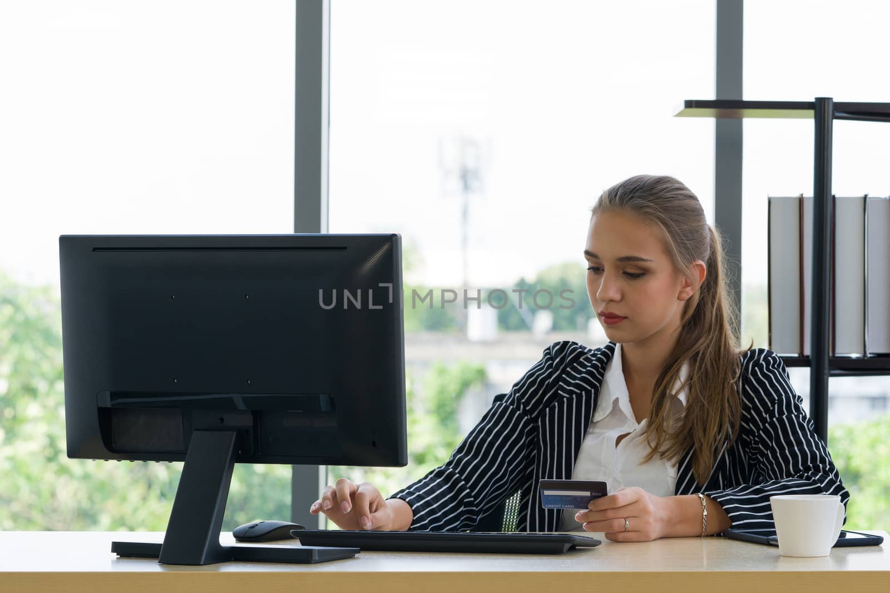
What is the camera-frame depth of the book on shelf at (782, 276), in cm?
373.7
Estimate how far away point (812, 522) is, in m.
2.96
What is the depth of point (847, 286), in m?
3.71
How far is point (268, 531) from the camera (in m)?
3.13
